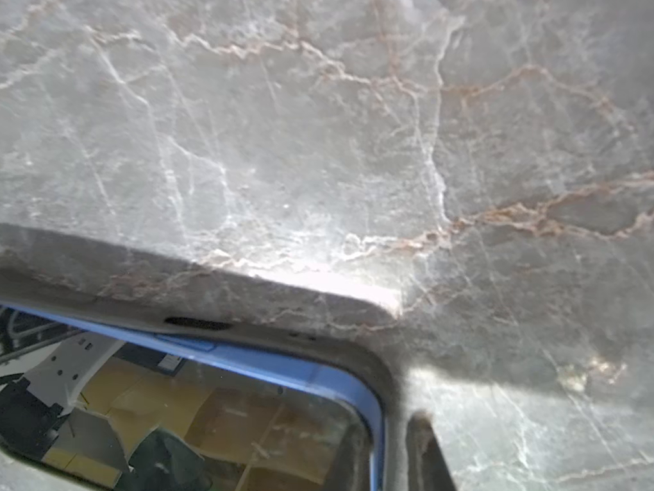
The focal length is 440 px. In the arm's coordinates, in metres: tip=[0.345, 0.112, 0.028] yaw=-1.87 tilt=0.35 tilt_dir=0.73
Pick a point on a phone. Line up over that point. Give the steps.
Phone: pixel (196, 416)
Spot straight below the gripper: (401, 393)
Offset right in the image ~ -0.061 m
Offset up in the image ~ -0.019 m
Image right, in the arm's axes = (cos(yaw), sin(yaw)) = (cos(-1.87), sin(-1.87)) = (-0.295, -0.956)
Image up, in the arm's axes = (-sin(yaw), cos(yaw)) = (0.956, -0.295)
Move = offset right * image right + offset up * image up = -0.061 * (-0.295, -0.956) + (-0.019) * (0.956, -0.295) = (0.000, 0.064) m
Goal = tip + move = (0.345, 0.112) + (0.000, 0.064) = (0.345, 0.176) m
Length of the move = sqrt(0.000**2 + 0.064**2) = 0.064 m
Lined up before moving (within 0.02 m)? 0.064 >= 0.02, so no
